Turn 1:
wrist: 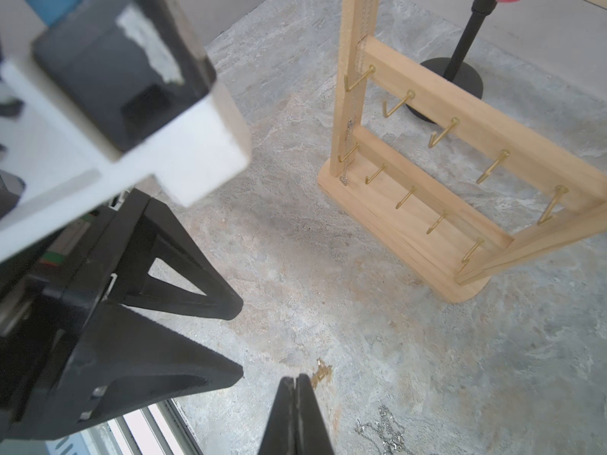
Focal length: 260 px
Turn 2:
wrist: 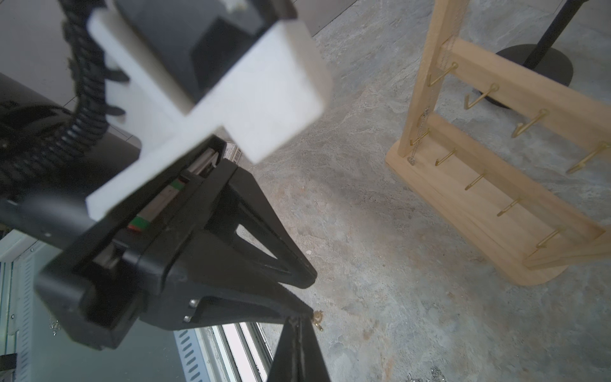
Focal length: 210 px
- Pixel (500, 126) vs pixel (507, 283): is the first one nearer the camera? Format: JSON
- {"result": false}
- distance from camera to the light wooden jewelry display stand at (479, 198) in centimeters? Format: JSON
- {"result_cm": 30.6}
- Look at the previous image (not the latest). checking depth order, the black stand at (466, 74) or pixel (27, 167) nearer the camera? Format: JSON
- {"result": "pixel (27, 167)"}
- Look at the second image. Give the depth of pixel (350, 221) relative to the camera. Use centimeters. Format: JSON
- {"result_cm": 36.4}
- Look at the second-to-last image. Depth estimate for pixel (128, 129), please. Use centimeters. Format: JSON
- {"result_cm": 6.9}
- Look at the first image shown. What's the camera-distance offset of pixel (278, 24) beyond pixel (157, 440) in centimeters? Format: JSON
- {"result_cm": 25.8}
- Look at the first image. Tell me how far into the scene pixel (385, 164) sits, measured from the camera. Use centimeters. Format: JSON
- {"result_cm": 30.0}
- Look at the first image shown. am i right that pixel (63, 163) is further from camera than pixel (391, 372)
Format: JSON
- {"result": false}
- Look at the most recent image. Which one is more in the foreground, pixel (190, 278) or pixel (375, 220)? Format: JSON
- {"result": "pixel (190, 278)"}
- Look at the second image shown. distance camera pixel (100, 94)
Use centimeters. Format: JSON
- {"result_cm": 7.1}
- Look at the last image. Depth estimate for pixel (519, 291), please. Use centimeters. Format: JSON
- {"result_cm": 27.1}
